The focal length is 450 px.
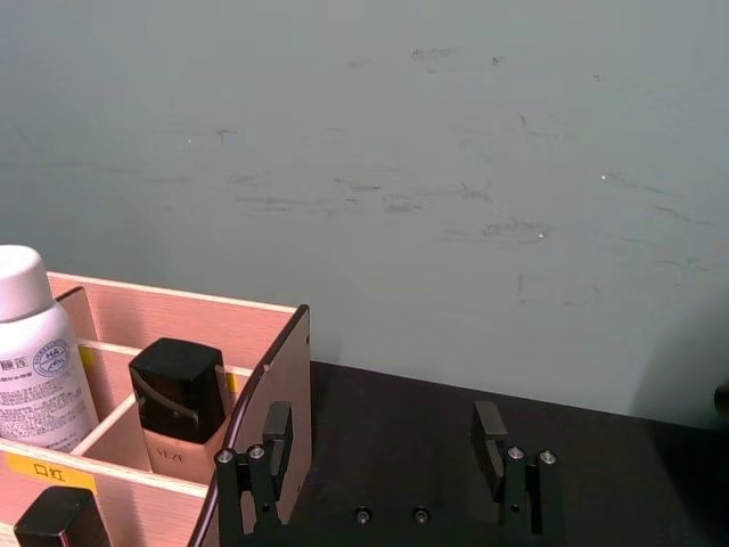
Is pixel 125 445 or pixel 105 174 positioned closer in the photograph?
pixel 125 445

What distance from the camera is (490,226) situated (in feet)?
1.221

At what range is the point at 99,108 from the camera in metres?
0.411

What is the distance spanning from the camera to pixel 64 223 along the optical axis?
0.476 m

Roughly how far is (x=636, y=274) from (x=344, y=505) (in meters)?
0.289

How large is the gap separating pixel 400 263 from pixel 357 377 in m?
0.120

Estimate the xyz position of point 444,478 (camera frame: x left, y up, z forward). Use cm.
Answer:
(-6.1, -15.1, 32.9)

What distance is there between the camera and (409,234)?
1.283 ft

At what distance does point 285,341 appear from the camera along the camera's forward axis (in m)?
0.246

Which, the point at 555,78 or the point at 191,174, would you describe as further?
the point at 191,174

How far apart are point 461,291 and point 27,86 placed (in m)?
0.448

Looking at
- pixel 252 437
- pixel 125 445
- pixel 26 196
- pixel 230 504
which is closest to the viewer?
pixel 230 504

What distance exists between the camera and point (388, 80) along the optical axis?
34.3 cm

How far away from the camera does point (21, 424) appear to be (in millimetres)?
221

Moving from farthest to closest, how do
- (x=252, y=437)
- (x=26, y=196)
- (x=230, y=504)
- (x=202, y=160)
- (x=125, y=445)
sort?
1. (x=26, y=196)
2. (x=202, y=160)
3. (x=125, y=445)
4. (x=252, y=437)
5. (x=230, y=504)

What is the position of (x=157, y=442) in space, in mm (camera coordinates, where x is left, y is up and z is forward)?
(103, -85, 224)

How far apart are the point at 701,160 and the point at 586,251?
9.8 centimetres

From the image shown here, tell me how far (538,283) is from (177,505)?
313 millimetres

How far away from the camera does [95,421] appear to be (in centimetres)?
25.5

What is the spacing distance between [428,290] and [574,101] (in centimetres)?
18.8

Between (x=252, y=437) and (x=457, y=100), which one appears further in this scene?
(x=457, y=100)

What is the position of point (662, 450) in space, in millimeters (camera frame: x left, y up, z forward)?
(-246, -145, 363)

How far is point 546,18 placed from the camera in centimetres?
30.4
